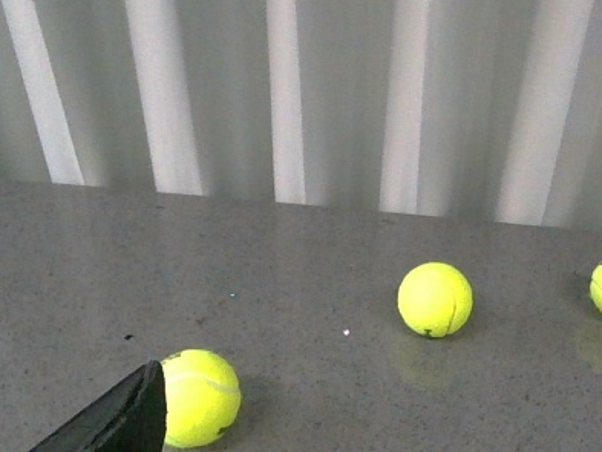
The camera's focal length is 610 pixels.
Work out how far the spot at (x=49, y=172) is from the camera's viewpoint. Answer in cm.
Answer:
85.0 centimeters from the camera.
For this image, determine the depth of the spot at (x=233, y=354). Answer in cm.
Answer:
Looks like 52.0 centimeters.
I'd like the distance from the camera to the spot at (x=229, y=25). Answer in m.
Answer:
0.700 meters.
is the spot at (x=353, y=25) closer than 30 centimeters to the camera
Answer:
No.
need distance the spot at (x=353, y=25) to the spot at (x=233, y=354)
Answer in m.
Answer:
Just about 0.375 meters.
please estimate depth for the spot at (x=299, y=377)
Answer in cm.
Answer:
Roughly 49.4 centimeters.
